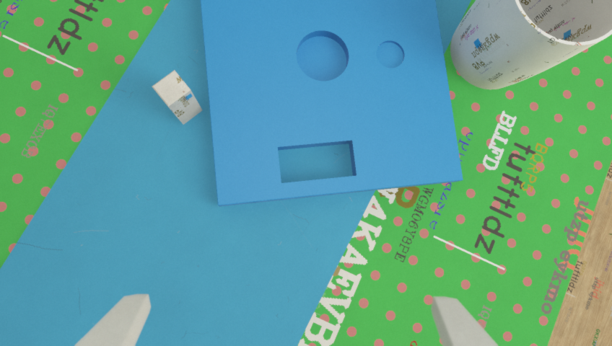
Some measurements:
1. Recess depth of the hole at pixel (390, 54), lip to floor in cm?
0.3
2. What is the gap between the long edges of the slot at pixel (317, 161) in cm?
2.8
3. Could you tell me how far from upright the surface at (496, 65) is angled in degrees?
2
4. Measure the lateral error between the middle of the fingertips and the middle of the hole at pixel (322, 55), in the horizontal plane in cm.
16.0
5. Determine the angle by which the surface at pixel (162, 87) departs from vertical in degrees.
90
